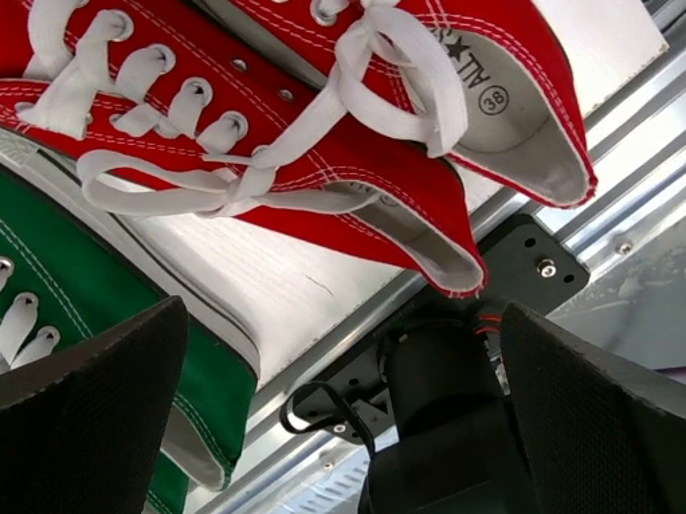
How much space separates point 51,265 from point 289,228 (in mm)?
102

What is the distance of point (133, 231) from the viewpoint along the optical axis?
0.26 meters

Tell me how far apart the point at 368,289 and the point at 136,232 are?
0.13 m

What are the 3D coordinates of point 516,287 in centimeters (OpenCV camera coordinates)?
(10.2, 1.8, 30.8)

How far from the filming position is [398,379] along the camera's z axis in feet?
0.96

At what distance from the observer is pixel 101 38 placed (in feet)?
0.52

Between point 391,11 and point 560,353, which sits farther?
point 391,11

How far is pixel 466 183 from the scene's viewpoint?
27.3cm

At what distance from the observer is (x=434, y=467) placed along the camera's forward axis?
218 mm

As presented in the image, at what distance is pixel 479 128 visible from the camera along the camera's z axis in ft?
0.75

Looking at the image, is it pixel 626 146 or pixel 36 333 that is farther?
pixel 626 146

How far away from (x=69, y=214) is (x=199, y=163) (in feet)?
0.26

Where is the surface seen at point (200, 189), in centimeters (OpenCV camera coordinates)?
(-4.9, -2.3, 18.1)

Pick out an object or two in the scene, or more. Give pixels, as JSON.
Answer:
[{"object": "red shoes", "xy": [304, 67]}]

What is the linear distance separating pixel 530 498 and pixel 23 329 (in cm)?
21.3

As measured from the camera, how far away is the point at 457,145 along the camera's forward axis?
229 mm

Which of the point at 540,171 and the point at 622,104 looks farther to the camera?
the point at 622,104

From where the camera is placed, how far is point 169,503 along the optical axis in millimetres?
281
